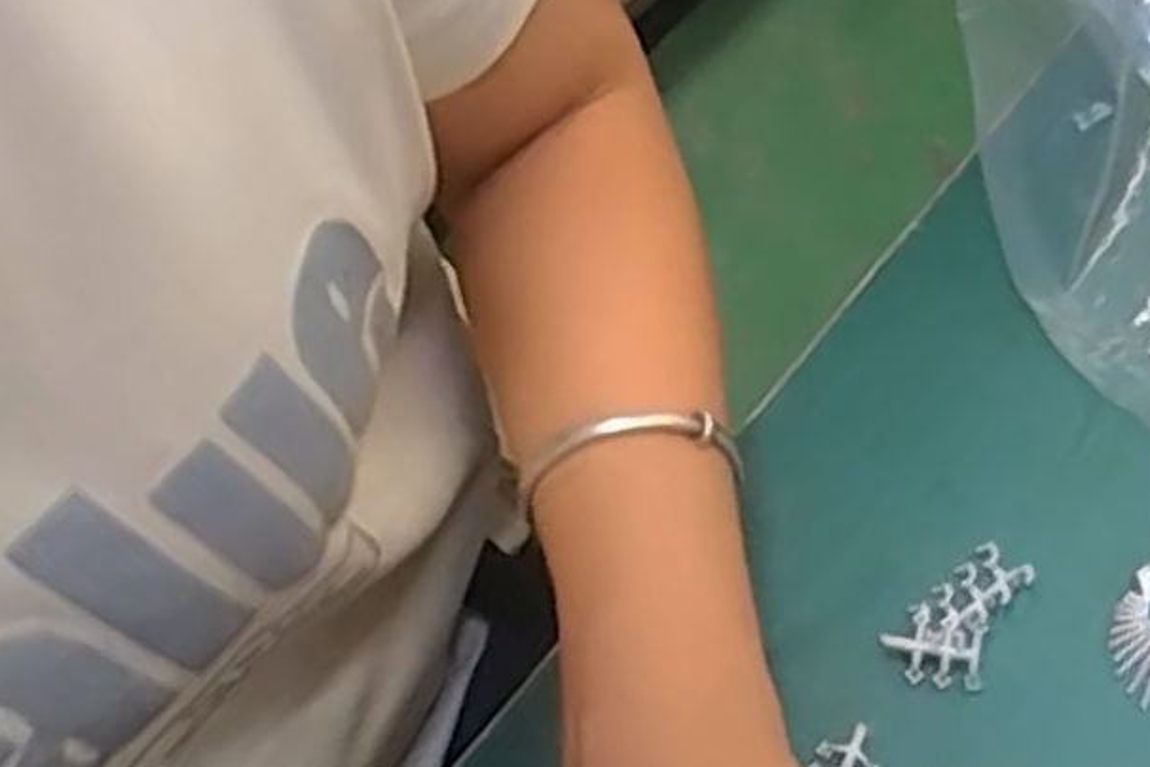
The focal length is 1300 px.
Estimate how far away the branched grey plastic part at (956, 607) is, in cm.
35.8
